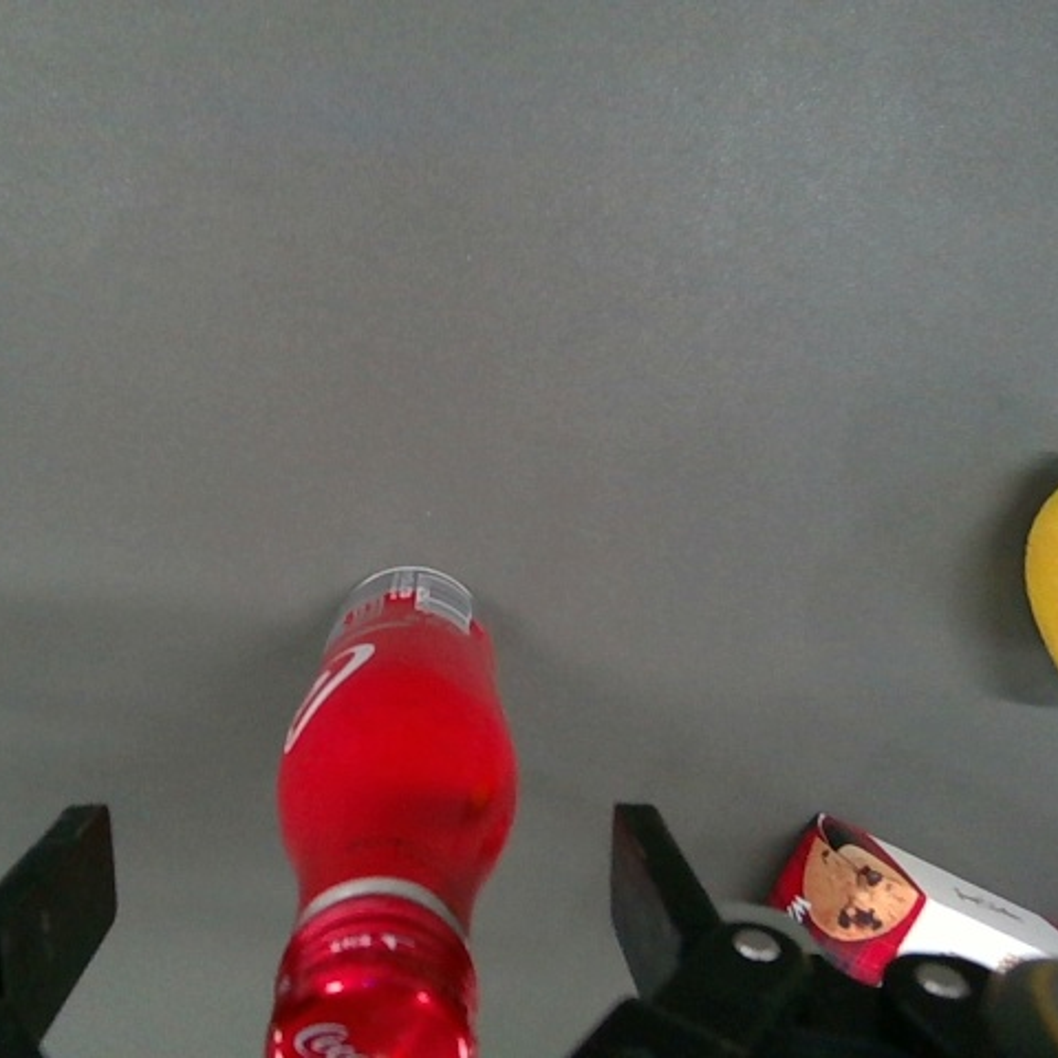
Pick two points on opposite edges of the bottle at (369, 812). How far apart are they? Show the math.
Physical span ≈ 4.8 cm
Edges: (279, 809), (514, 819)
Apparent span = √((514 − 279)² + (819 − 809)²) = 235 px
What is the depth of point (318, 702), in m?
0.19
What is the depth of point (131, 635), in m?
0.29
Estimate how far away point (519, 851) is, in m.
0.31
